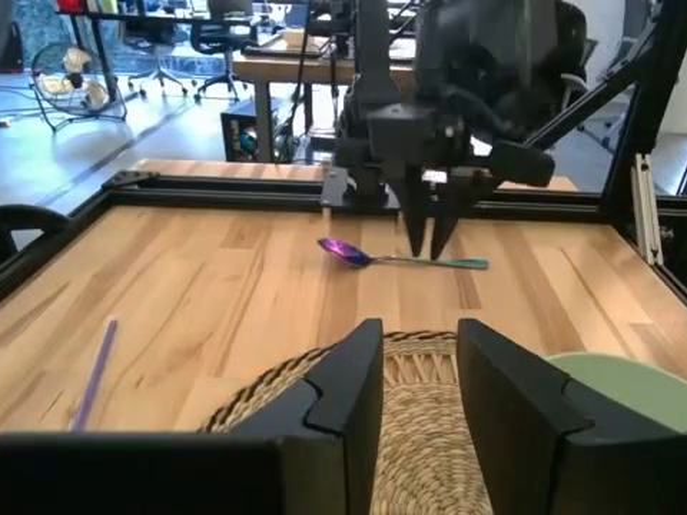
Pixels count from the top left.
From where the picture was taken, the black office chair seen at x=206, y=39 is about 425 centimetres away.
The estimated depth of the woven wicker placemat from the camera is 33 centimetres.
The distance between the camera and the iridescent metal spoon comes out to 55 centimetres.
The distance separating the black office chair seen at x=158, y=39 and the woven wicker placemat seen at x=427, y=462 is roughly 494 centimetres.
